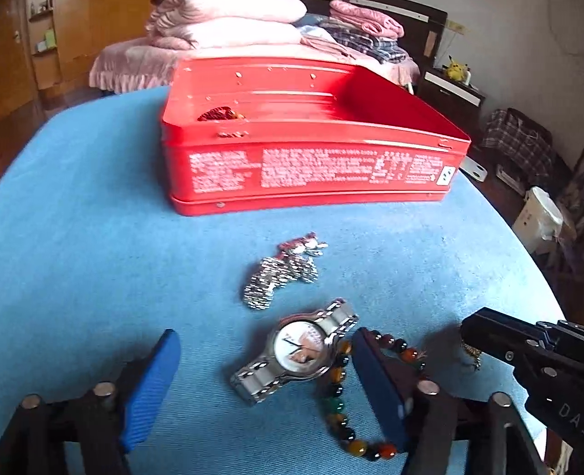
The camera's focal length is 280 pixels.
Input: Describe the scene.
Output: A blue tabletop holds a red open container, a silver watch, a beaded strand and a shiny silver piece of jewelry. Dark gripper parts, some with blue pads, reach in from the edges. Behind the table is a bed with pink bedding and a dark headboard.
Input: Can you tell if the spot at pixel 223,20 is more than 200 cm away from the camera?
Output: no
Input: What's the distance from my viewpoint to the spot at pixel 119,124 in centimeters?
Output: ~28.1 cm
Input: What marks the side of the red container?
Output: It has several blocks of small, pale printed text.
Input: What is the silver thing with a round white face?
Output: It is a wristwatch with a metal band.
